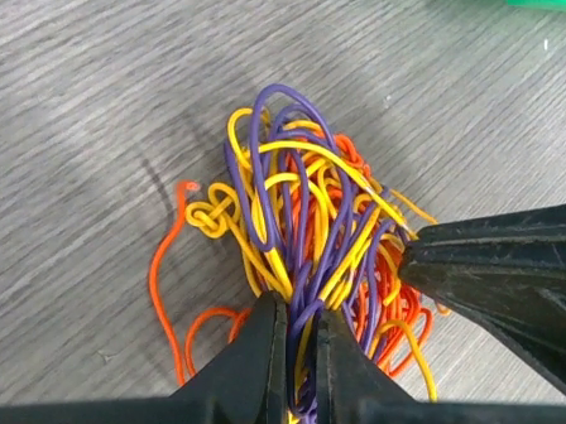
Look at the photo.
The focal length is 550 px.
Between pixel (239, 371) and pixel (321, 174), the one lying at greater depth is pixel (321, 174).
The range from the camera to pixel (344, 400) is 7.7 centimetres.
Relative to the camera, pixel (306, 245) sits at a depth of 14.2 centimetres.
